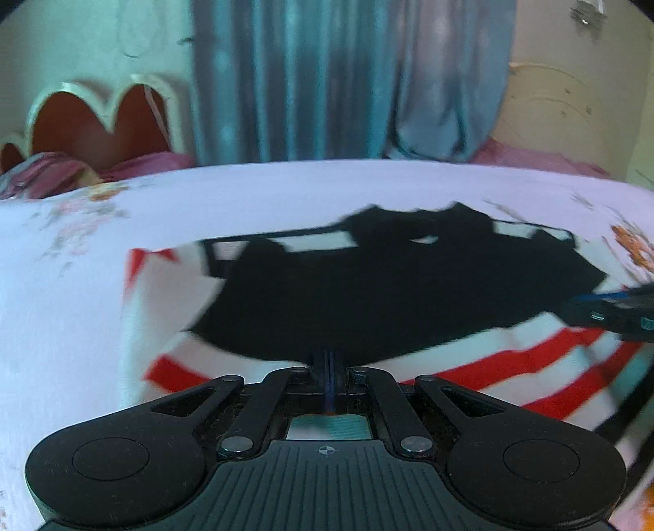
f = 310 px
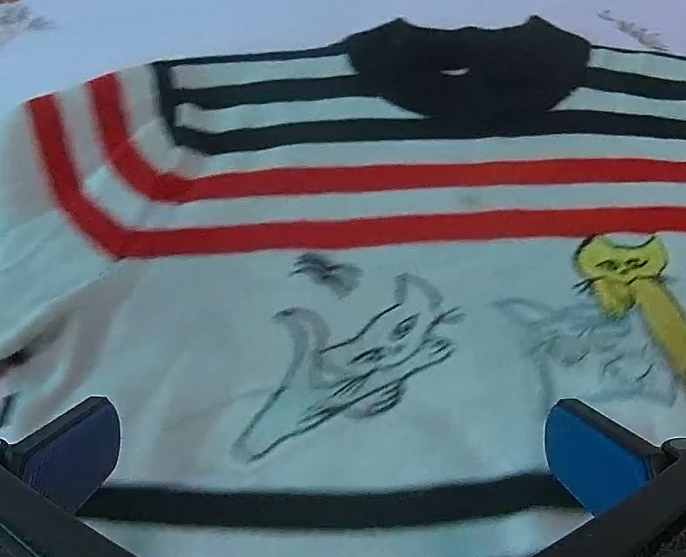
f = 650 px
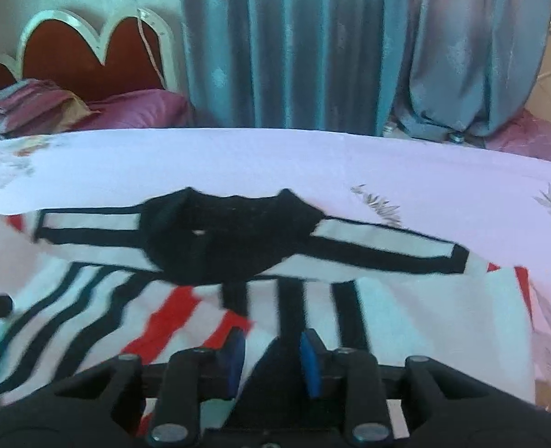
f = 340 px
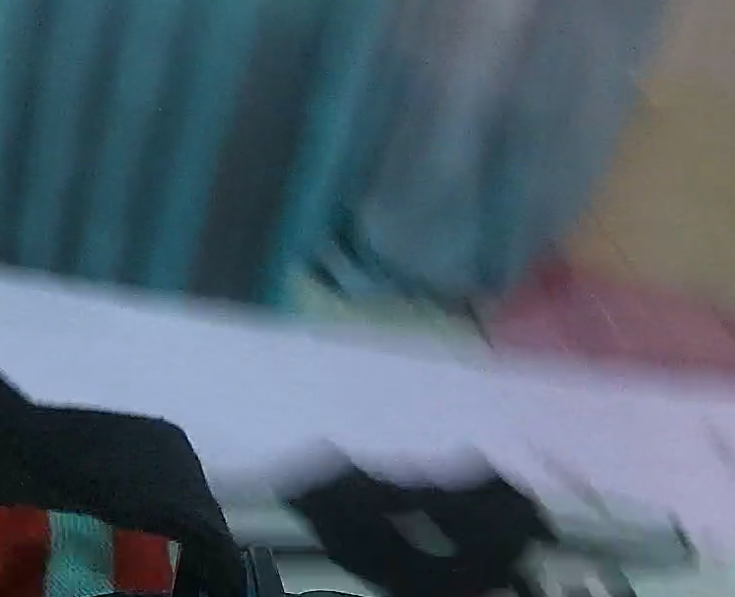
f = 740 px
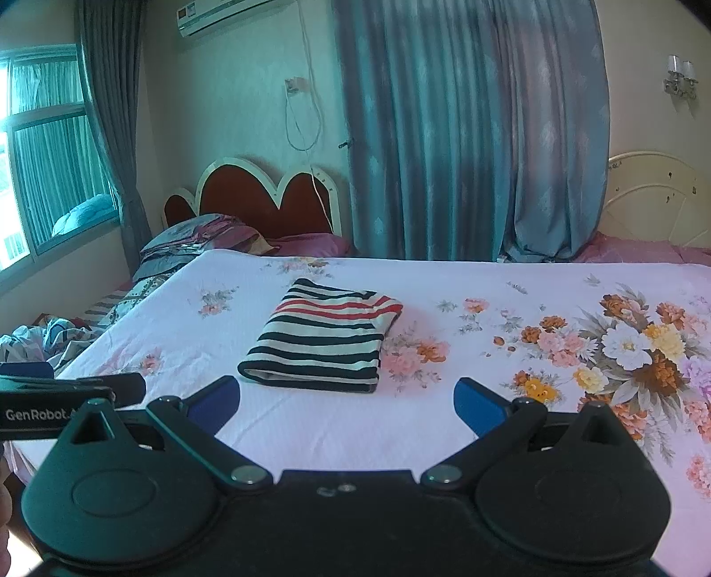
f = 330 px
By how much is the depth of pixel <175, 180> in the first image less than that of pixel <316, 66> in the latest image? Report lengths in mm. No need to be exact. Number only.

1234

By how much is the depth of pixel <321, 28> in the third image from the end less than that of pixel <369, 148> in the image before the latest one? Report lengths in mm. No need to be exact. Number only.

328

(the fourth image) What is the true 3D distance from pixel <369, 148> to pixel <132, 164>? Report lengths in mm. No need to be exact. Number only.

480

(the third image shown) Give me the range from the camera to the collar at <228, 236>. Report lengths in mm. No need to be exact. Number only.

266

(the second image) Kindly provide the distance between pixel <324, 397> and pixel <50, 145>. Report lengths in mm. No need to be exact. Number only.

221

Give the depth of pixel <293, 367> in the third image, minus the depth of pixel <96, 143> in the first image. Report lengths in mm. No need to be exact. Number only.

-949

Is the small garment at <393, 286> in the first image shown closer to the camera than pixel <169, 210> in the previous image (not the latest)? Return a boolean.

True

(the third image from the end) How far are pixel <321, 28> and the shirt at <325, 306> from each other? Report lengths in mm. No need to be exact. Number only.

1275

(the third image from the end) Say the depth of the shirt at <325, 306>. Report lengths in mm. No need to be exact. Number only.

208

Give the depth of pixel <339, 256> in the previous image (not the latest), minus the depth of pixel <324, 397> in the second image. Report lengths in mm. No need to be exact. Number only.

1311

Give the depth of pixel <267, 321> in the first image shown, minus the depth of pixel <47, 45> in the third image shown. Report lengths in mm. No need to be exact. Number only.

-1174

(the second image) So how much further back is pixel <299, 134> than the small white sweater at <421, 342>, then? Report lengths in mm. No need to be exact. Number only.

82

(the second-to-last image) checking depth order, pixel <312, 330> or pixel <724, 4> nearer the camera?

pixel <312, 330>

